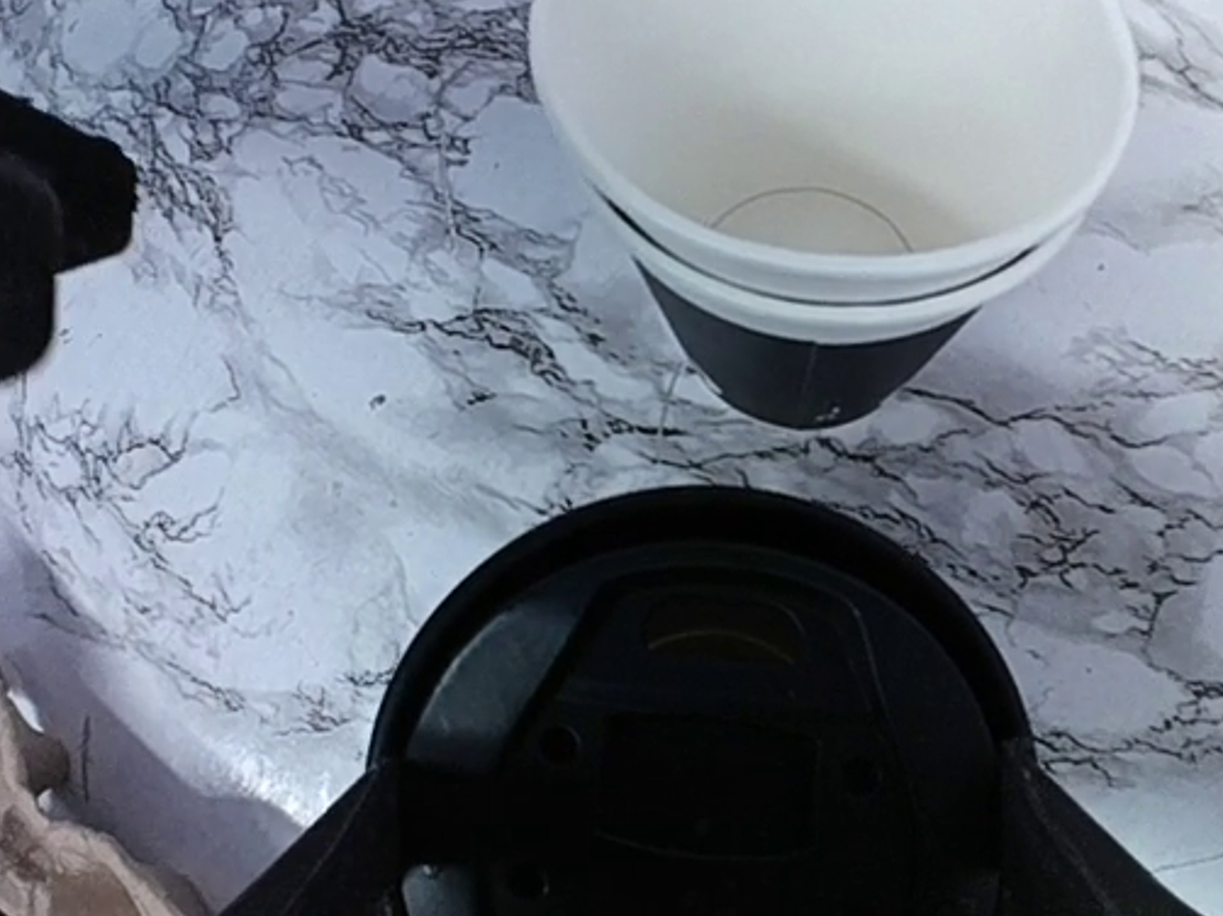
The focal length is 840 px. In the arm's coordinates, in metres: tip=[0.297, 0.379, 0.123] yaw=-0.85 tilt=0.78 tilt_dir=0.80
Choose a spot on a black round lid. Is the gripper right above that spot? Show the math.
Black round lid: at (697, 729)
Spot straight below the gripper: (695, 813)
Error right in the image: about 0.001 m
Error up in the image: about 0.012 m
Image right, in the arm's axes = (cos(yaw), sin(yaw)) = (cos(-0.85), sin(-0.85)) = (0.660, -0.751)
Image up, in the arm's axes = (-sin(yaw), cos(yaw)) = (0.751, 0.660)
Move = error right * image right + error up * image up = 0.001 * (0.660, -0.751) + 0.012 * (0.751, 0.660) = (0.010, 0.007) m
Goal = tip + move = (0.297, 0.379) + (0.010, 0.007) = (0.307, 0.386) m
Length of the move = sqrt(0.010^2 + 0.007^2) = 0.012 m
Lined up (within 0.02 m)? 0.012 < 0.02, so yes
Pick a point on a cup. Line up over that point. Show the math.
Cup: at (822, 54)
Spot straight below the gripper: (695, 813)
Error right in the image: about 0.026 m
Error up in the image: about 0.137 m
Image right, in the arm's axes = (cos(yaw), sin(yaw)) = (cos(-0.85), sin(-0.85)) = (0.660, -0.751)
Image up, in the arm's axes = (-sin(yaw), cos(yaw)) = (0.751, 0.660)
Move = error right * image right + error up * image up = 0.026 * (0.660, -0.751) + 0.137 * (0.751, 0.660) = (0.120, 0.071) m
Goal = tip + move = (0.297, 0.379) + (0.120, 0.071) = (0.417, 0.450) m
Length of the move = sqrt(0.120^2 + 0.071^2) = 0.139 m
Lined up before the move (within 0.02 m)? 0.139 >= 0.02, so no
